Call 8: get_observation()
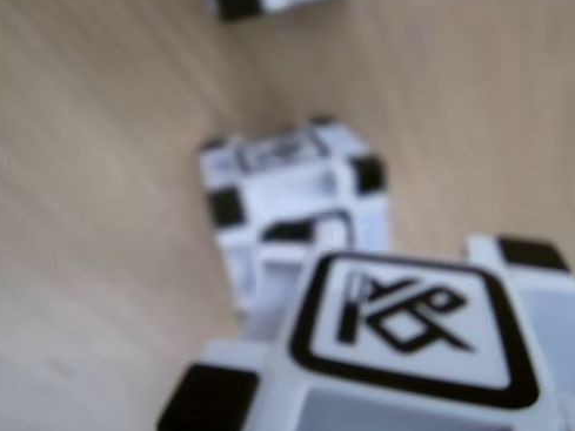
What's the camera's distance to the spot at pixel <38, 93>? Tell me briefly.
Roughly 128 millimetres from the viewpoint.

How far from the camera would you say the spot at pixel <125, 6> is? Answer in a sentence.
Its depth is about 117 millimetres.

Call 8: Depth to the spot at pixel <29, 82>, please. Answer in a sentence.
The spot at pixel <29, 82> sits about 126 millimetres away.

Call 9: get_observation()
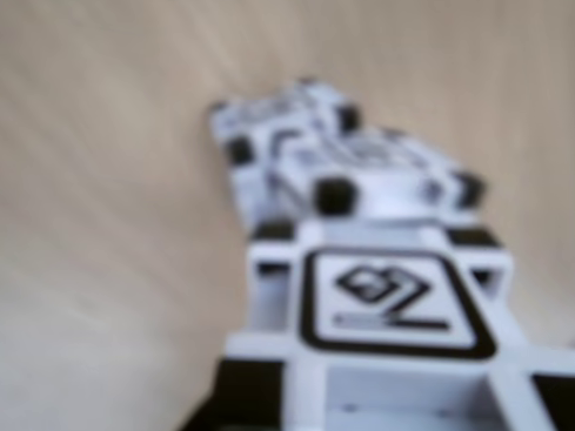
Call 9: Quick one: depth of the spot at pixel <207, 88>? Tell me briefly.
Roughly 159 millimetres from the viewpoint.

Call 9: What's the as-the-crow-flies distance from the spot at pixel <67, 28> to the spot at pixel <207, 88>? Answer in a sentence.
That's roughly 78 millimetres.

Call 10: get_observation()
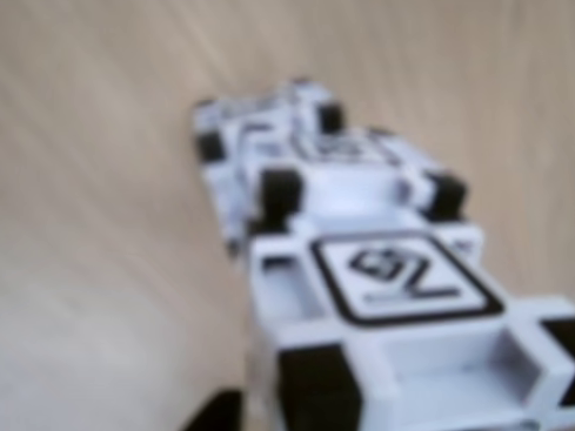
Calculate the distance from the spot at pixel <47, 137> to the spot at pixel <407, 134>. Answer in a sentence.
That's roughly 195 millimetres.

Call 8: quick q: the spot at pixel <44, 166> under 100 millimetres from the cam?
no

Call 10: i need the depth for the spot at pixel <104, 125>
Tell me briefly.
Roughly 154 millimetres.

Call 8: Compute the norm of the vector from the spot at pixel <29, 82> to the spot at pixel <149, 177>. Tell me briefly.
~61 millimetres

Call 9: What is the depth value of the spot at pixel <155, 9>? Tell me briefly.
About 148 millimetres from the camera.

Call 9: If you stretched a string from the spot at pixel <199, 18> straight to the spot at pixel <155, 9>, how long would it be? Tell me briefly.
22 millimetres or so.

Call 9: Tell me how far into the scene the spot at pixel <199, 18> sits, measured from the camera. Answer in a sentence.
It's roughly 148 millimetres from the lens.

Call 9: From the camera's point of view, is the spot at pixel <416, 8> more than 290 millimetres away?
no

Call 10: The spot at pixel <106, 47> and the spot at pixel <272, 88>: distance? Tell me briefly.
Just about 81 millimetres.

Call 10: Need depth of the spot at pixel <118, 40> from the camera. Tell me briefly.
Maybe 141 millimetres.

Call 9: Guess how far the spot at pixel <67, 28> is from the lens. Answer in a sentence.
That's 154 millimetres.

